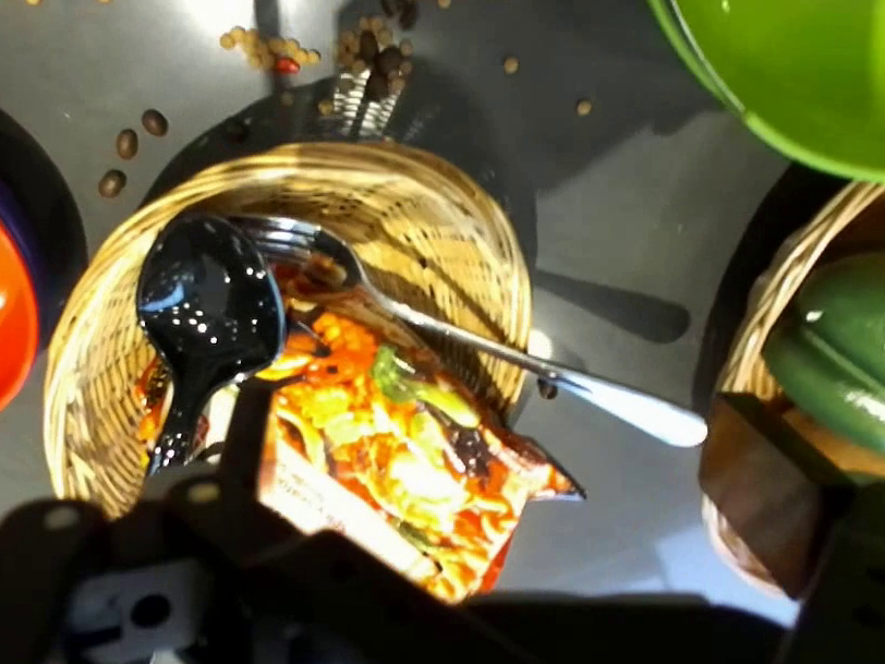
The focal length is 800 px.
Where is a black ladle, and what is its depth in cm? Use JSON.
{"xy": [209, 299], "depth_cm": 27.4}
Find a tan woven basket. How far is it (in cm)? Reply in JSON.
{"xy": [455, 212], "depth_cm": 26.3}
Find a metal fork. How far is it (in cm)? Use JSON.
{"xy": [521, 359], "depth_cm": 29.1}
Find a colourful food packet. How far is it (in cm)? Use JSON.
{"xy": [401, 444], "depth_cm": 29.1}
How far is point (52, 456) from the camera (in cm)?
31.7
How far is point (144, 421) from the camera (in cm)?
34.2
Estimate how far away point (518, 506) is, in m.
0.291
